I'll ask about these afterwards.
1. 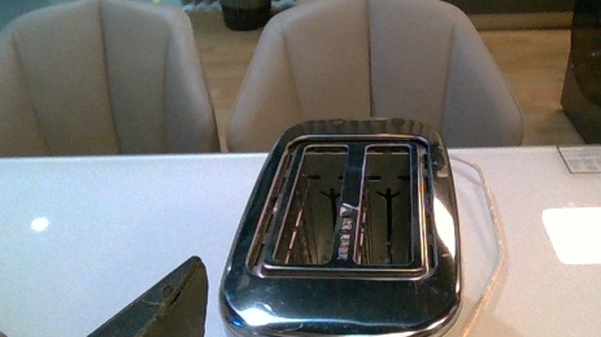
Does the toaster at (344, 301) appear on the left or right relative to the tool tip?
Left

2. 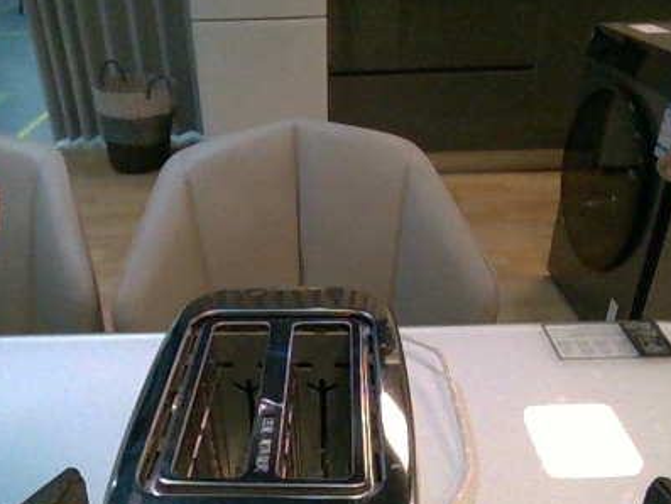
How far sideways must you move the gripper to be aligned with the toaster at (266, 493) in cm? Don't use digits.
Left three centimetres

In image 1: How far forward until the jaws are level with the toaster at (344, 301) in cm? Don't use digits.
Fourteen centimetres

